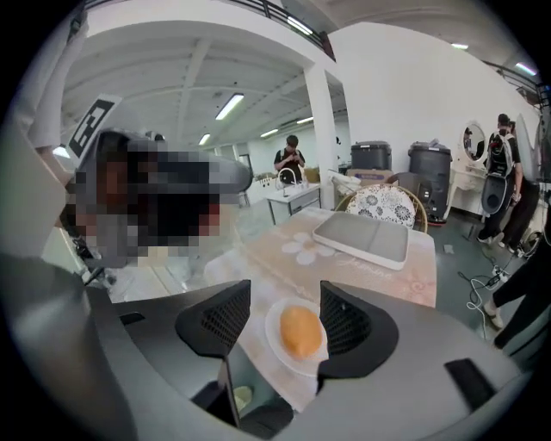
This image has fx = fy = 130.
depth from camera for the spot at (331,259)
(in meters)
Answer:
Around 0.364m.
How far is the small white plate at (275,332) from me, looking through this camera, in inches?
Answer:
Around 7.8in.
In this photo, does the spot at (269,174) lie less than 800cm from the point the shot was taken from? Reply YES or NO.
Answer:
YES.
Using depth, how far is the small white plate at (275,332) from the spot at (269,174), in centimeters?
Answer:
Around 535.4cm.
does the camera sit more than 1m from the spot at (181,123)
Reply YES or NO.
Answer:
YES.
